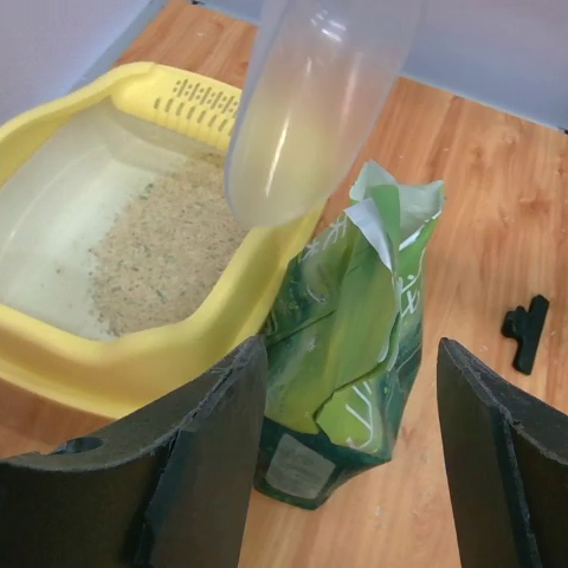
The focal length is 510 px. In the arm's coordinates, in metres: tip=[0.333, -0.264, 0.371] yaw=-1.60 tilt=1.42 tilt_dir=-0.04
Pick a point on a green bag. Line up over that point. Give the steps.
Green bag: at (344, 322)
Spot straight below the gripper: (311, 506)
Error right in the image ≈ 0.005 m
Error up in the image ≈ 0.055 m
Image right, in the arm's axes = (cos(yaw), sin(yaw)) = (cos(-1.60), sin(-1.60)) = (-0.029, -1.000)
Image up, in the arm's axes = (-sin(yaw), cos(yaw)) = (1.000, -0.029)
Move = error right · image right + error up · image up = 0.005 · (-0.029, -1.000) + 0.055 · (1.000, -0.029) = (0.055, -0.007) m
New position = tip + move = (0.333, -0.264) + (0.055, -0.007) = (0.388, -0.271) m
Distance to move = √(0.055² + (-0.007)²) = 0.055 m
Lined up to begin with (within 0.02 m)? 0.055 ≥ 0.02, so no
